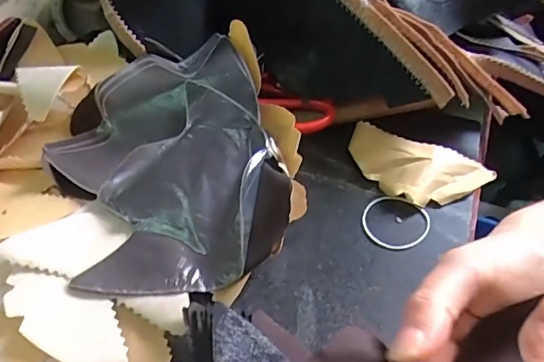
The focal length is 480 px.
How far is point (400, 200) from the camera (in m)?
0.406
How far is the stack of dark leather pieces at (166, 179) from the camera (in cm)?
41.6
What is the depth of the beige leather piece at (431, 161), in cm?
44.1
